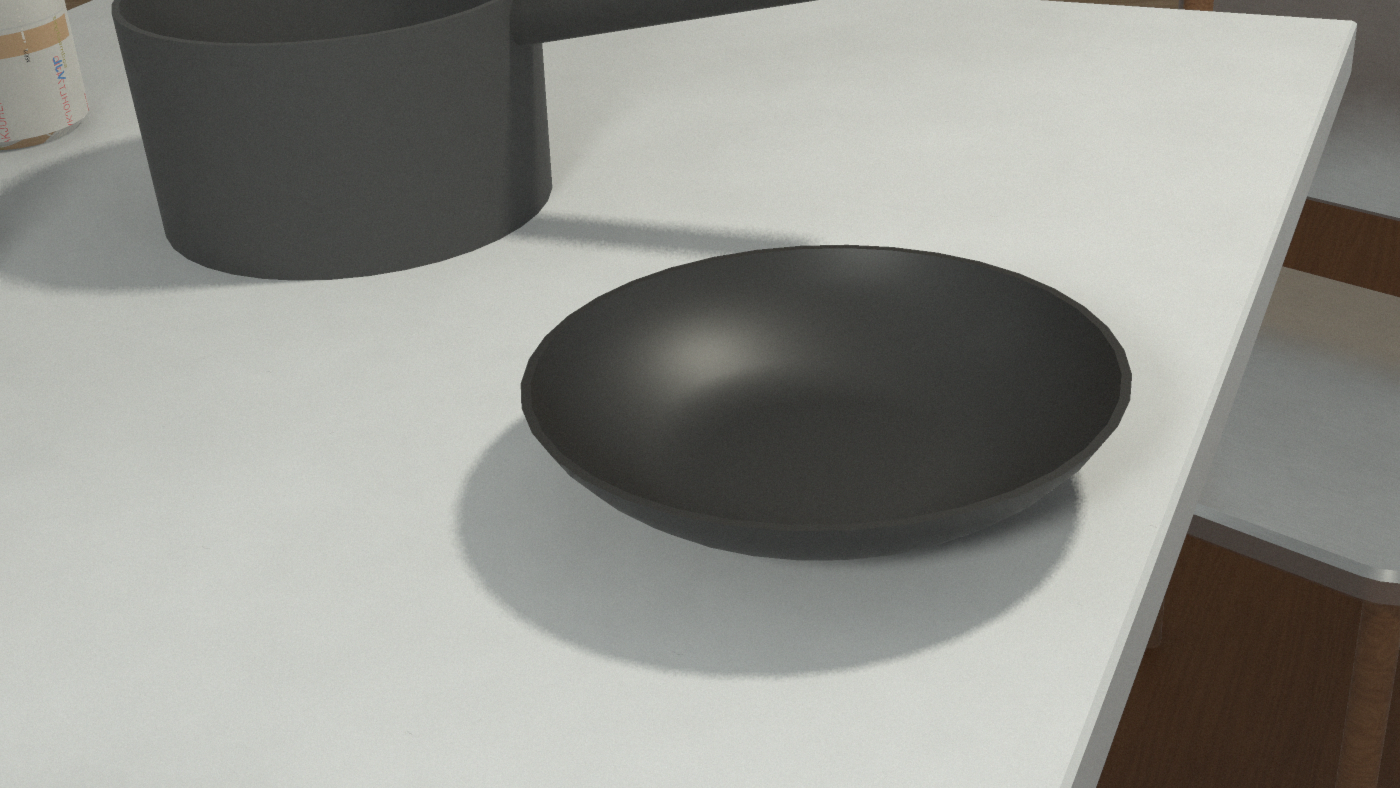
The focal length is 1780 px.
Between the bowl at (x=826, y=398) and pixel (x=611, y=250), the nearer to the camera turns out to be the bowl at (x=826, y=398).
The depth of pixel (x=59, y=26) is 838 mm.
Pixel (x=446, y=204) lies at roughly 692 mm from the camera.
In camera coordinates, pixel (x=997, y=753) has a depth of 425 mm.
